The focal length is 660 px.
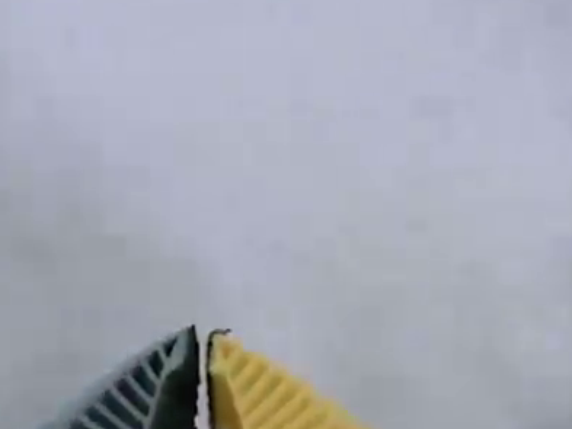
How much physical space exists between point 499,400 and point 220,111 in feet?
0.332

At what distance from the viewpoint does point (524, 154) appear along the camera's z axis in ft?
0.586

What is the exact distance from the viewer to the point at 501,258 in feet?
0.568

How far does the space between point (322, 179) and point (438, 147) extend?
0.032m

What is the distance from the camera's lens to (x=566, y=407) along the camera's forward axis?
0.557 ft

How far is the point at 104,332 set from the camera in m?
0.155

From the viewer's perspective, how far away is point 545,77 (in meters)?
0.184

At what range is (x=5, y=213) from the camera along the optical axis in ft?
0.511

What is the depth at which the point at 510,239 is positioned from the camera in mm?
174

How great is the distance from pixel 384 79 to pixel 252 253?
0.191 ft

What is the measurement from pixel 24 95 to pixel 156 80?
0.108ft

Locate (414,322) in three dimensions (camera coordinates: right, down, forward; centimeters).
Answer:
(3.2, 2.7, 16.7)

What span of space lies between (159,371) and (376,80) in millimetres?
99

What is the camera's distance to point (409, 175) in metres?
0.173

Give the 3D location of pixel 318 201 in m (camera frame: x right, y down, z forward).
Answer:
(0.008, -0.003, 0.168)

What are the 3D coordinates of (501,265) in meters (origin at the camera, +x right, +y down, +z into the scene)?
(0.055, 0.013, 0.173)

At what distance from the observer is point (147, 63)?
0.548 ft

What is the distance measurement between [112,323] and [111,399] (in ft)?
0.176
